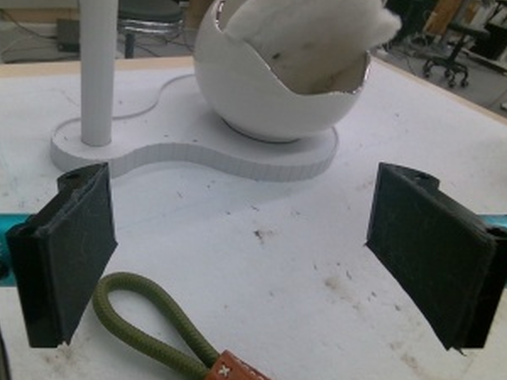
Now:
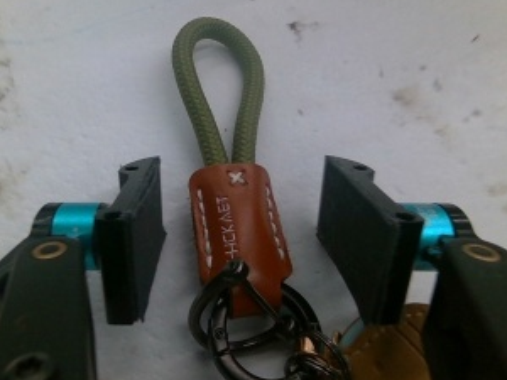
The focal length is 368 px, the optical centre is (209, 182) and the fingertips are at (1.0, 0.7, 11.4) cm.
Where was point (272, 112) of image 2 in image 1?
[254, 294]
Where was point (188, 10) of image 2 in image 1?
[187, 220]
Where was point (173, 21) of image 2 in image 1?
[177, 226]
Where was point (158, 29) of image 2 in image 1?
[168, 232]
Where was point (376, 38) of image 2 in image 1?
[308, 242]
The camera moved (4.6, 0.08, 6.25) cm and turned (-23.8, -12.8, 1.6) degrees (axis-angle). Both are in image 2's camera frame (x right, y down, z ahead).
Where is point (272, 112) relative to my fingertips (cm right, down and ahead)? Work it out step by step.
Same point in image 1: (254, 294)
Lens distortion: small
With the camera's turn undone = (254, 294) rotated by (23.8, 12.8, -1.6) degrees = (340, 136)
Disparity in x = 340 - 272 = 68 px
Pixels from centre = 340 - 209 = 131 px
Depth = (focal length × move right - pixels from centre × move ahead) / disparity = (368 × 4.6 - 131 × 6.25) / 68 = (1692.8 - 818.75) / 68 = 874.05 / 68 = 12.9 cm
Right of the camera = (x - centre x) × depth / focal length = (272 - 209) × 12.9 / 368 = 2.2 cm
Down from the camera = (y - centre y) × depth / focal length = (112 - 182) × 12.9 / 368 = -2.5 cm
From the fingertips = (right, down, depth) - fingertips = (2.2, -2.5, 12.9) - (1.0, 0.7, 11.4) = (1.2, -3.2, 1.5) cm
Between the fingers? no
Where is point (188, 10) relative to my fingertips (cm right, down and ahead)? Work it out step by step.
Same point in image 1: (187, 220)
Lens distortion: small
With the camera's turn undone = (187, 220) rotated by (23.8, 12.8, -1.6) degrees = (271, 61)
Disparity in x = 271 - 188 = 83 px
Pixels from centre = 271 - 209 = 62 px
Depth = (focal length × move right - pixels from centre × move ahead) / disparity = (368 × 4.6 - 62 × 6.25) / 83 = (1692.8 - 387.5) / 83 = 1305.3 / 83 = 15.7 cm
Right of the camera = (x - centre x) × depth / focal length = (188 - 209) × 15.7 / 368 = -0.9 cm
Down from the camera = (y - centre y) × depth / focal length = (10 - 182) × 15.7 / 368 = -7.3 cm
From the fingertips = (right, down, depth) - fingertips = (-0.9, -7.3, 15.7) - (1.0, 0.7, 11.4) = (-1.9, -8.0, 4.3) cm
Between the fingers? no
